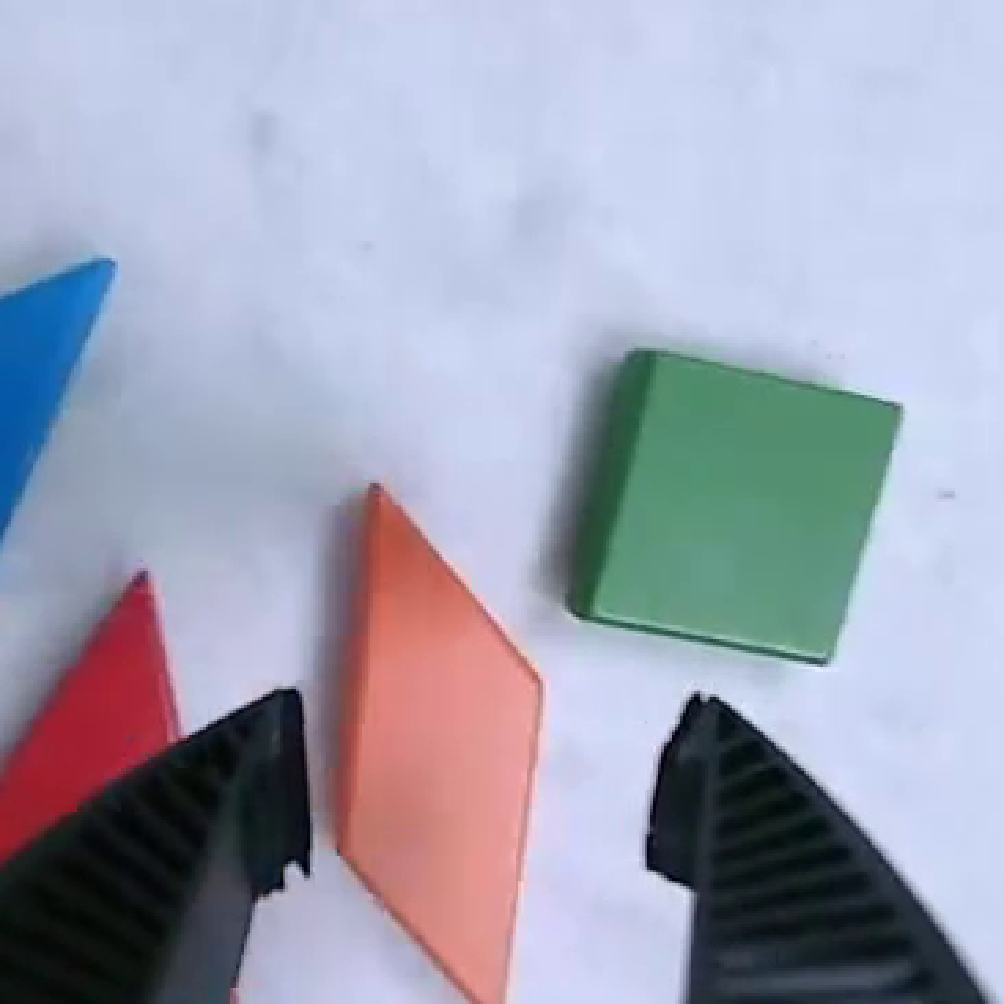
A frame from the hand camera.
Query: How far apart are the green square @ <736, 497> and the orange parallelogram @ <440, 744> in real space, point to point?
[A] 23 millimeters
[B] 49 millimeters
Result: B
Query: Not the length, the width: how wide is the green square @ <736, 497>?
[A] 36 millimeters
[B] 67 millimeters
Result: A
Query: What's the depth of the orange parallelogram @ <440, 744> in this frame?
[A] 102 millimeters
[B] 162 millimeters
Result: B
